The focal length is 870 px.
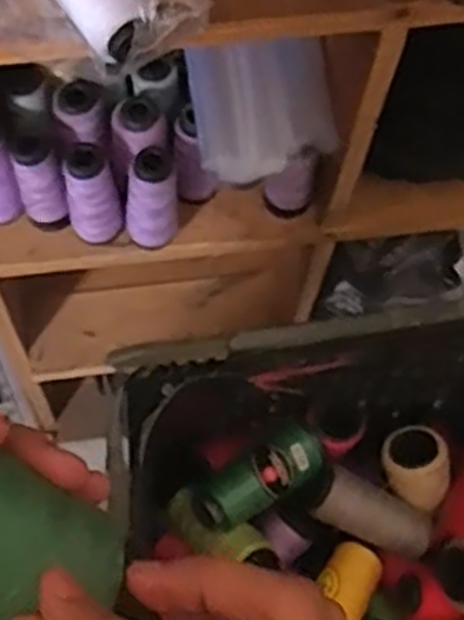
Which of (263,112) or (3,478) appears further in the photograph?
(263,112)

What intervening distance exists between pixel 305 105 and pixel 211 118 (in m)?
0.075

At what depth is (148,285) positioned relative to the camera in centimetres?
109.3

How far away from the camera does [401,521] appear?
738mm

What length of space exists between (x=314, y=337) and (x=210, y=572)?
1.336 feet

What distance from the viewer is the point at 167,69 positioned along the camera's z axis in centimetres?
74.1

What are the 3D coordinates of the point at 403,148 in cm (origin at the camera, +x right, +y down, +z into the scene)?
(14.7, -13.9, 76.1)

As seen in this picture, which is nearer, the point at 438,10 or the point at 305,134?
the point at 438,10

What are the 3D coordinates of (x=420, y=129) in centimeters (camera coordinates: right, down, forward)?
(15.9, -15.4, 75.1)

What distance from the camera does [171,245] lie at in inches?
31.87

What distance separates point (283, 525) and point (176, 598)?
0.543 metres

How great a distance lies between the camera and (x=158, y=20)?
481mm

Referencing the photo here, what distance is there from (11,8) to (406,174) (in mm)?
406

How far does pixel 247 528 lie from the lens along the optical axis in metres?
0.716

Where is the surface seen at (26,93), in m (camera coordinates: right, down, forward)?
(-0.172, -0.182, 0.722)

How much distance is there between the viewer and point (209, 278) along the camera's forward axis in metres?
1.092

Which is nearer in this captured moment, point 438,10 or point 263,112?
point 438,10

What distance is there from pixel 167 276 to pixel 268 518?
430 millimetres

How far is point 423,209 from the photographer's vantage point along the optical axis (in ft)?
2.703

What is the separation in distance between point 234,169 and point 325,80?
0.102m

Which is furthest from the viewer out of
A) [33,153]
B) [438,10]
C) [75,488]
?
[33,153]

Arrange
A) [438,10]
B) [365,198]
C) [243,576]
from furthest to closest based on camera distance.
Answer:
[365,198]
[438,10]
[243,576]

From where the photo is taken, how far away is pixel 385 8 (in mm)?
550
